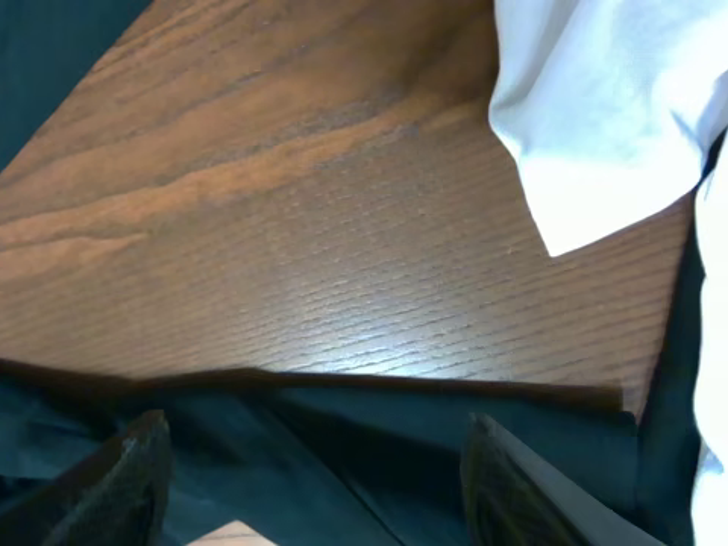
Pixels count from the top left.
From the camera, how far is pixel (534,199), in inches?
~7.7in.
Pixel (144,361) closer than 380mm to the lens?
Yes.
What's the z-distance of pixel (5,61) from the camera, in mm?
~227mm.
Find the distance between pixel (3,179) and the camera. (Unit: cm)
~24.0cm.
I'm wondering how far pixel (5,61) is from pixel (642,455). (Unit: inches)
~13.3in.
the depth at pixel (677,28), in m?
~0.167m.
